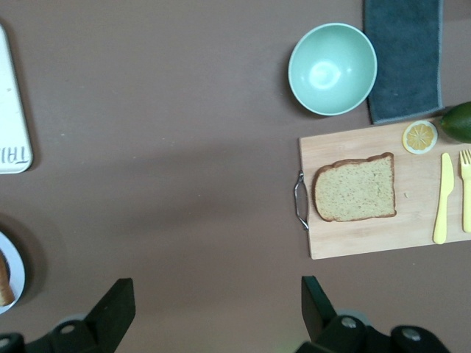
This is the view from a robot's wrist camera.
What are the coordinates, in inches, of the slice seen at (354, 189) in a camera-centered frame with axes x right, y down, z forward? (8.1, 0.8, 19.7)
